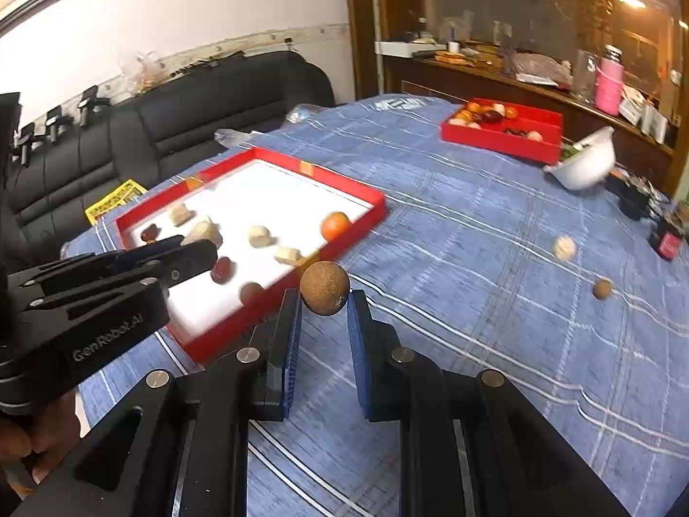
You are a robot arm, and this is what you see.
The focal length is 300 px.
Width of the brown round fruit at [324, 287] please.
Maybe 20 mm.

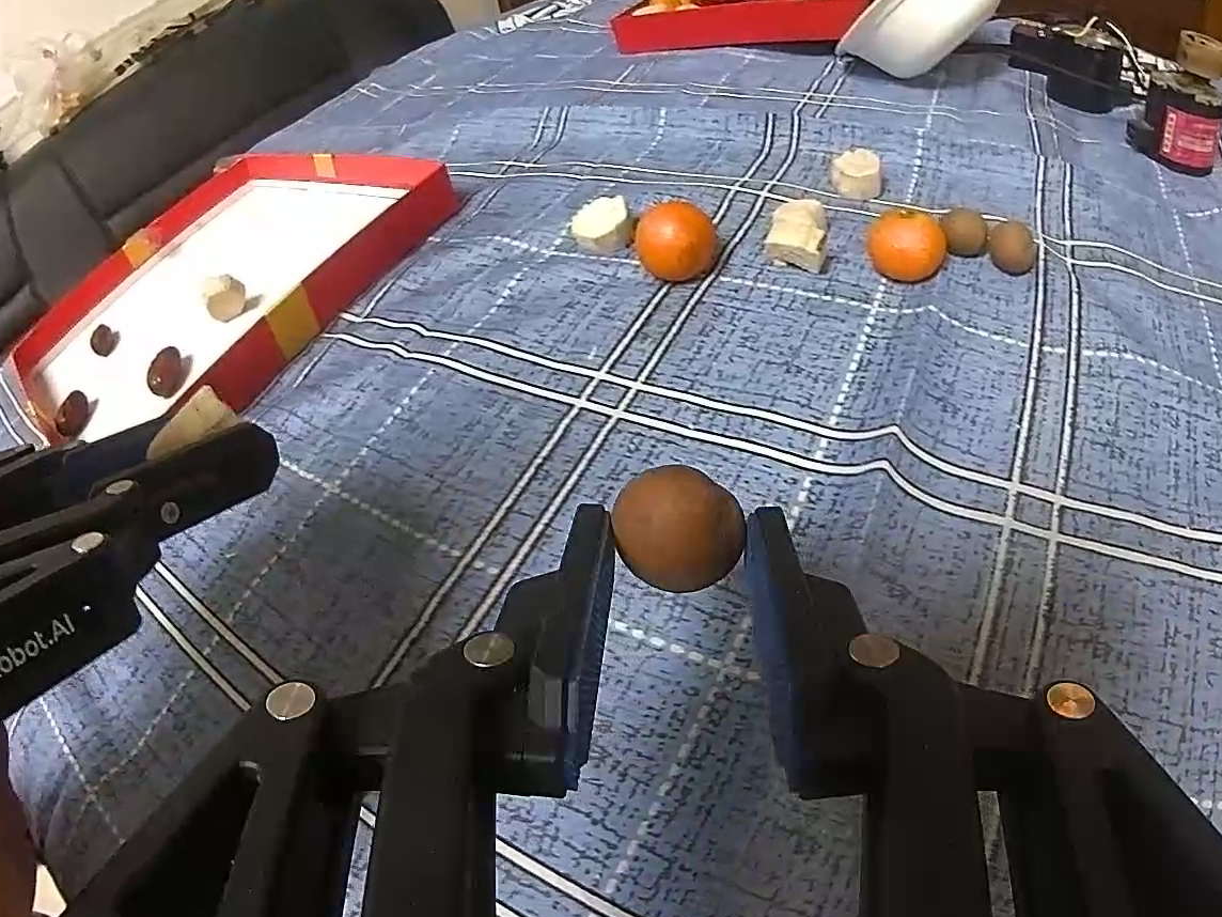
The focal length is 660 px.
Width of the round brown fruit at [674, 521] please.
Maybe 24 mm.

